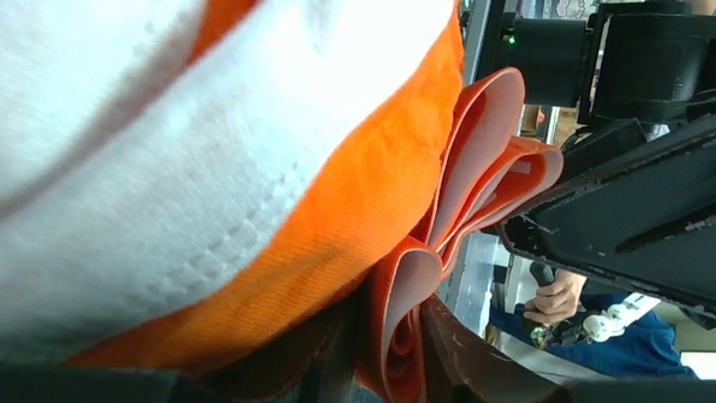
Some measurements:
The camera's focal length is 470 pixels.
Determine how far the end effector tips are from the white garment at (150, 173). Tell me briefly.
The straight-line distance between the gripper tips and the white garment at (150, 173) is 10.0 centimeters.
